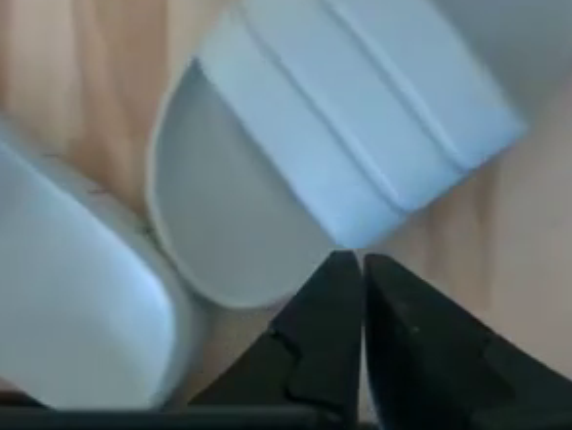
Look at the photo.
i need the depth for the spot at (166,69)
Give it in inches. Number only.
10

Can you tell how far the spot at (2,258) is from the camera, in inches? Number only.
10

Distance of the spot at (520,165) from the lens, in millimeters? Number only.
255

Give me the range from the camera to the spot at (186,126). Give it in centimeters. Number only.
25

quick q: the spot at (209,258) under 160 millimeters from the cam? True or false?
False

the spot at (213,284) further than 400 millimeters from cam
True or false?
False

